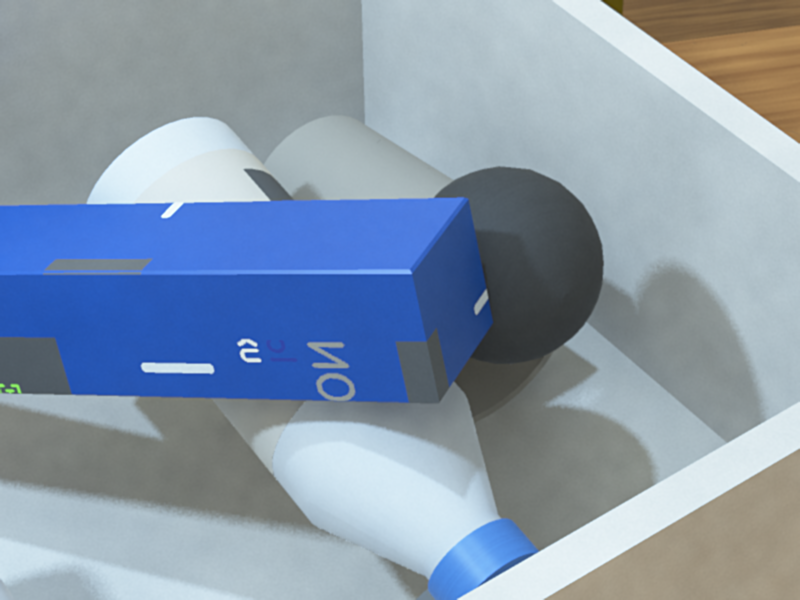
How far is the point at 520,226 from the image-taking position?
618 millimetres

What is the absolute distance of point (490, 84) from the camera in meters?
0.743

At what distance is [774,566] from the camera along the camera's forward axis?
57.8 cm

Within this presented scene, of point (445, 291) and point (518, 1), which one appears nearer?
point (445, 291)

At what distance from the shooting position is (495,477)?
0.703 meters

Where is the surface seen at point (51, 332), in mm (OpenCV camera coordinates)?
(-96, 9, 621)

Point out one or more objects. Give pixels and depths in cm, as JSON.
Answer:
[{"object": "ball", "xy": [531, 260], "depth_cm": 61.7}]

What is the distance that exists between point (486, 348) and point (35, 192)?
0.196 m

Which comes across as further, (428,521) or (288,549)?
(288,549)

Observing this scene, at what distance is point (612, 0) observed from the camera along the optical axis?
1.983 meters

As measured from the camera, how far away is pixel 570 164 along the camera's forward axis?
0.722m

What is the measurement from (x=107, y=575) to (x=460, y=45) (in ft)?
0.698

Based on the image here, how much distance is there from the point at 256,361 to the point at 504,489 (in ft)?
0.426

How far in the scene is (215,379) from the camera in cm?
60.8

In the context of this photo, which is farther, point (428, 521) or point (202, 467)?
point (202, 467)

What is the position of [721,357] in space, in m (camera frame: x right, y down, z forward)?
(0.100, 0.018, 0.695)

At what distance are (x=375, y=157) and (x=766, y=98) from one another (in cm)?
19.9

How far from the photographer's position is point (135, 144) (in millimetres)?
661
